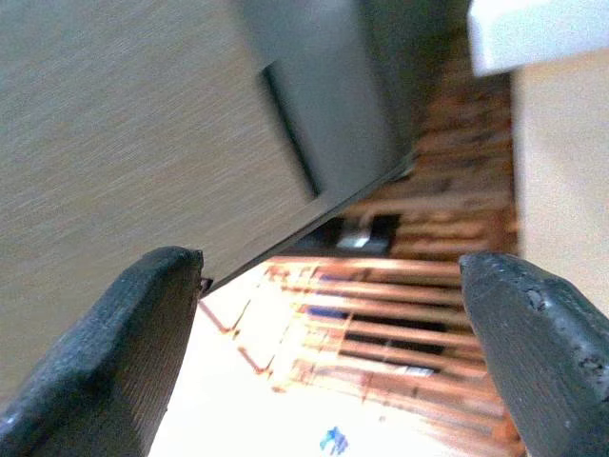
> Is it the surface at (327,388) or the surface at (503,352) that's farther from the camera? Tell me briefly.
The surface at (327,388).
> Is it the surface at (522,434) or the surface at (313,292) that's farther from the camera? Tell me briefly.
The surface at (313,292).
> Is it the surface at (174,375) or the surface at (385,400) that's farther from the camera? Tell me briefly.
The surface at (385,400).
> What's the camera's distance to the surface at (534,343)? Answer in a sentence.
It's roughly 69mm from the lens.
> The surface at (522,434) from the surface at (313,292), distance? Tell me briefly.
Just about 820mm.
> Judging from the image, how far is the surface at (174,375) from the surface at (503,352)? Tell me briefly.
About 71mm.
